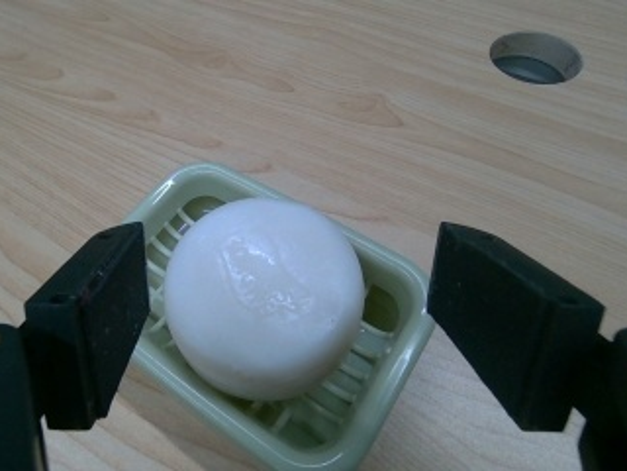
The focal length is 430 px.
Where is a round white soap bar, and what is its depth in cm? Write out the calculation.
Location: (265, 285)
Edge pixels: (264, 199), (264, 399)
Size in the image = 399 - 199 = 200 px
Real size ≈ 6.5 cm
Depth = focal length · real size / size in the image = 430 · 6.5 / 200 = 14.0 cm
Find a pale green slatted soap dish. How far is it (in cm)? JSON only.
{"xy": [308, 432], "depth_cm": 13.3}
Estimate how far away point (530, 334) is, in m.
0.071
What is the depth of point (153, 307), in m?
0.168
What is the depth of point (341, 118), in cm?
24.0
